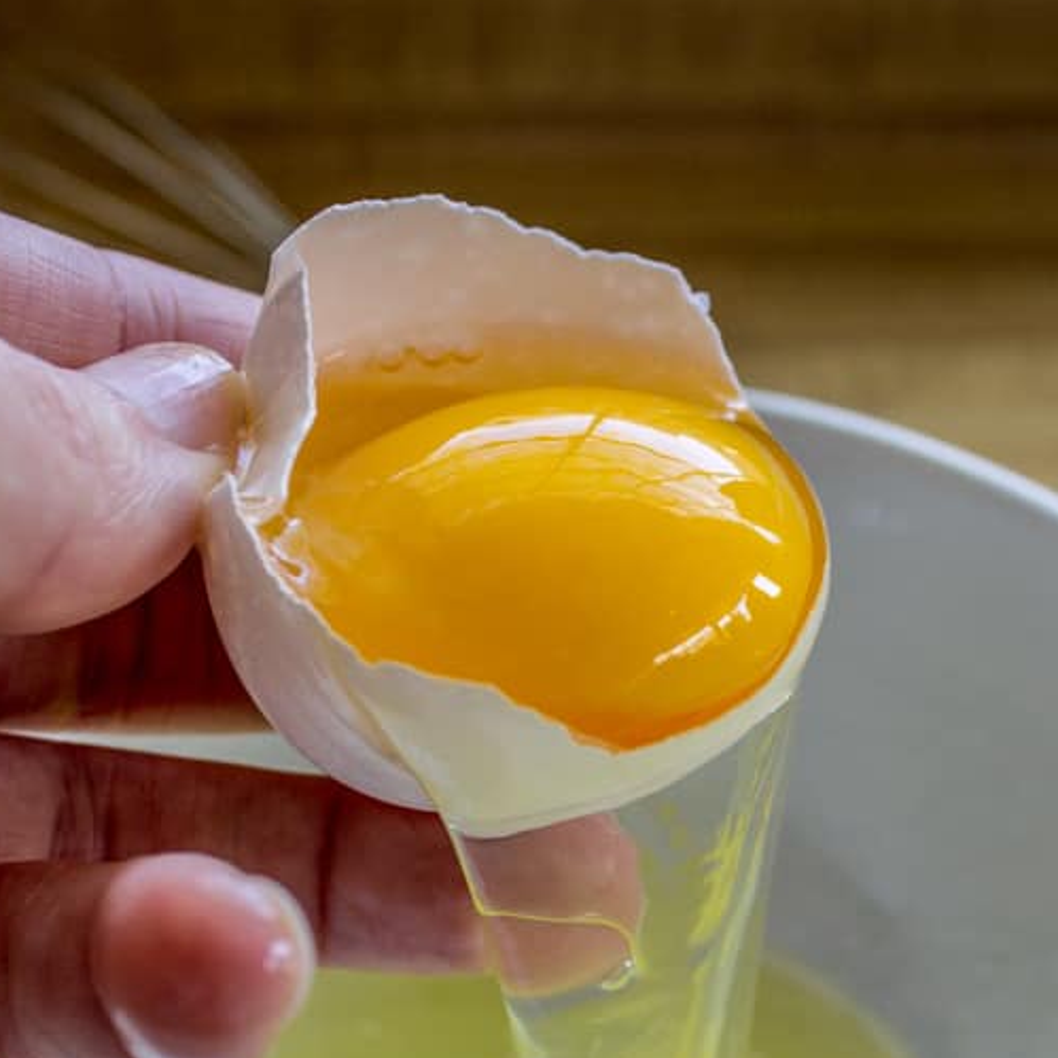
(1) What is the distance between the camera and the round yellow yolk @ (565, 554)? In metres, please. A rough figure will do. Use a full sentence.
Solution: From where the picture was taken, the round yellow yolk @ (565, 554) is about 0.25m away.
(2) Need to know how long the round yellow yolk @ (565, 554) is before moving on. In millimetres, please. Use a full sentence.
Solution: Taking its longest dimension, the round yellow yolk @ (565, 554) measures about 39mm.
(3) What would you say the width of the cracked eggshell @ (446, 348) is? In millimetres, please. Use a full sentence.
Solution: To fit around the cracked eggshell @ (446, 348), the fingers should spread 46mm.
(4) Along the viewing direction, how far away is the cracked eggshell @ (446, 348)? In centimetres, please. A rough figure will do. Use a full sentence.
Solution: The depth of the cracked eggshell @ (446, 348) is 27cm.
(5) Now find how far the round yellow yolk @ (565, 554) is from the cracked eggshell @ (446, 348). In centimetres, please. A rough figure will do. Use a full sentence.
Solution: The straight-line distance between the cracked eggshell @ (446, 348) and the round yellow yolk @ (565, 554) is 3cm.
